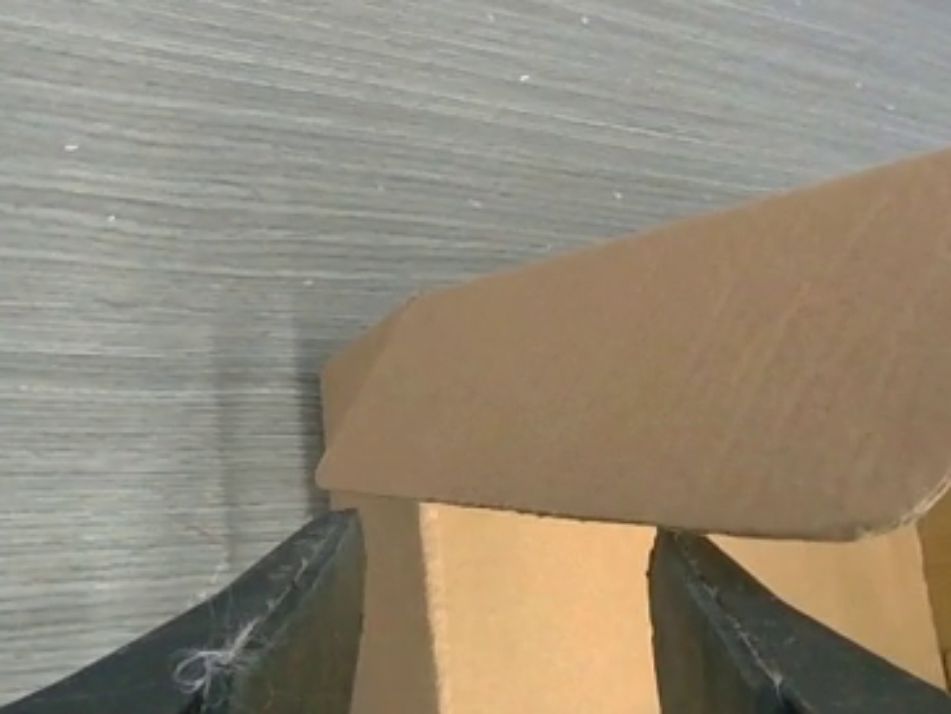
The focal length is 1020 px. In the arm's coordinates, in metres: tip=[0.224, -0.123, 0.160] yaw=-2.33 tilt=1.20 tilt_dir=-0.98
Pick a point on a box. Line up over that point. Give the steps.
Box: pixel (832, 379)
Where the gripper would land: (219, 594)
Offset right in the image ≈ 0.034 m
Offset up in the image ≈ 0.020 m
Image right, in the arm's axes = (cos(yaw), sin(yaw)) = (cos(-2.33), sin(-2.33)) = (-0.688, -0.725)
Image up, in the arm's axes = (-sin(yaw), cos(yaw)) = (0.725, -0.688)
Move = offset right * image right + offset up * image up = 0.034 * (-0.688, -0.725) + 0.020 * (0.725, -0.688) = (-0.009, -0.038) m
New position = tip + move = (0.224, -0.123) + (-0.009, -0.038) = (0.215, -0.161) m
Distance to move = sqrt((-0.009)^2 + (-0.038)^2) = 0.039 m
Lined up to begin with (within 0.02 m)? 0.039 >= 0.02, so no
